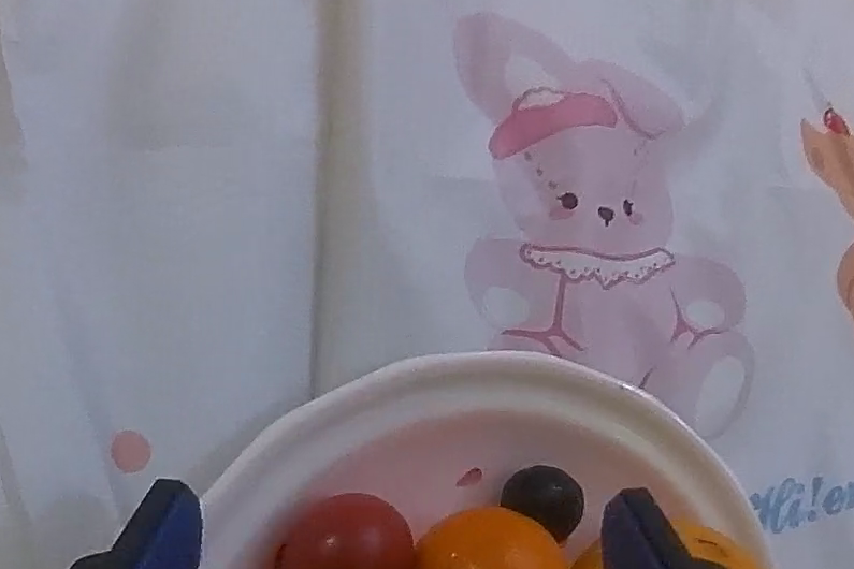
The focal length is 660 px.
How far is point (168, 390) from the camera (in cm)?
15.5
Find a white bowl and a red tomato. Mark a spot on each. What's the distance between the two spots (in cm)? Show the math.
White bowl: pixel (288, 450), depth ≈ 15.1 cm
Red tomato: pixel (347, 555), depth ≈ 14.4 cm
Gap in the image plane ≈ 2.7 cm
Depth gap = 15.1 - 14.4 = 0.7 cm
Total distance = sqrt(gap in the image plane^2 + depth gap^2) = sqrt(2.7^2 + 0.7^2) = 2.8 cm
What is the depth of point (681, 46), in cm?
24.8
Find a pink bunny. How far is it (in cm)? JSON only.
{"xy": [594, 267], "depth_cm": 20.9}
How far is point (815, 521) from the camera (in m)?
0.21
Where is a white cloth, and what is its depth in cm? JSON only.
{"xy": [72, 116], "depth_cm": 15.9}
